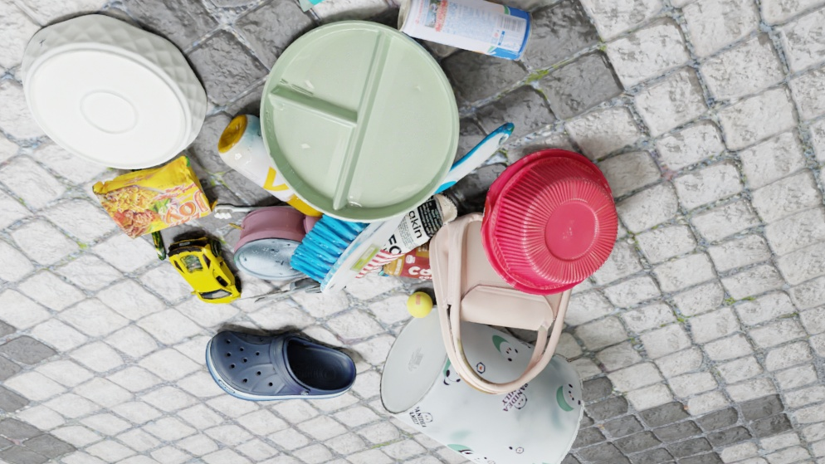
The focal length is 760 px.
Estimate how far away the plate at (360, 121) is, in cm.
86.2
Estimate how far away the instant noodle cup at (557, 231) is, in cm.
95.9
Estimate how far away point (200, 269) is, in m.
1.095
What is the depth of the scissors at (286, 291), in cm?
113.9
